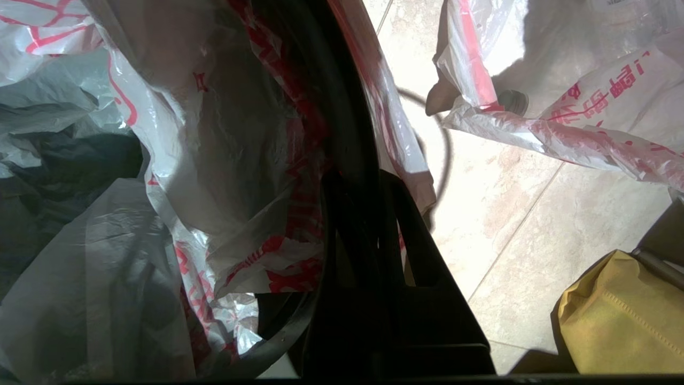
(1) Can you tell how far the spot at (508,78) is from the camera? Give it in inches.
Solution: 14.7
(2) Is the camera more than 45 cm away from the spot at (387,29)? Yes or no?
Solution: no
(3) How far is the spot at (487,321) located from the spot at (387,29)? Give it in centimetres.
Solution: 47.3
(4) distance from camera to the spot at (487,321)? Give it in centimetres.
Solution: 56.6
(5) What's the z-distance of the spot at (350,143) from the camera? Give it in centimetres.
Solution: 9.5
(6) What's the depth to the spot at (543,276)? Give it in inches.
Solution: 21.2
